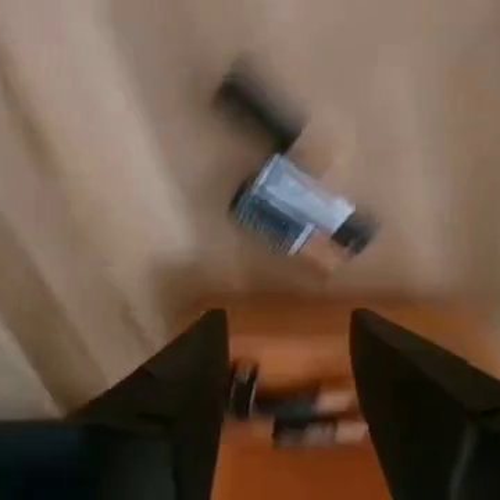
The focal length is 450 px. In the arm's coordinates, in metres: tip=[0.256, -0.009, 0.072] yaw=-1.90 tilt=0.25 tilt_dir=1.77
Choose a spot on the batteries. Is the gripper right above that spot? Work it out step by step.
Batteries: at (289, 209)
Spot straight below the gripper: (326, 201)
Error right in the picture ≈ -0.015 m
Error up in the picture ≈ -0.004 m
Picture right, in the arm's axes = (cos(yaw), sin(yaw)) = (cos(-1.90), sin(-1.90)) = (-0.323, -0.946)
Picture up, in the arm's axes = (-sin(yaw), cos(yaw)) = (0.946, -0.323)
Move = error right × picture right + error up × picture up = -0.015 × (-0.323, -0.946) + (-0.004) × (0.946, -0.323) = (0.001, 0.015) m
Goal = tip + move = (0.256, -0.009) + (0.001, 0.015) = (0.257, 0.006) m
Length of the move = √(0.001² + 0.015²) = 0.015 m
Lined up (within 0.02 m)? 0.015 < 0.02, so yes
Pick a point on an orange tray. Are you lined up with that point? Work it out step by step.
Orange tray: at (303, 345)
Spot straight below the gripper: (326, 201)
Error right in the picture ≈ -0.003 m
Error up in the picture ≈ -0.061 m
Picture right, in the arm's axes = (cos(yaw), sin(yaw)) = (cos(-1.90), sin(-1.90)) = (-0.323, -0.946)
Picture up, in the arm's axes = (-sin(yaw), cos(yaw)) = (0.946, -0.323)
Move = error right × picture right + error up × picture up = -0.003 × (-0.323, -0.946) + (-0.061) × (0.946, -0.323) = (-0.057, 0.023) m
Goal = tip + move = (0.256, -0.009) + (-0.057, 0.023) = (0.199, 0.014) m
Length of the move = √((-0.057)² + 0.023²) = 0.061 m
Lined up (within 0.02 m)? 0.061 ≥ 0.02, so no
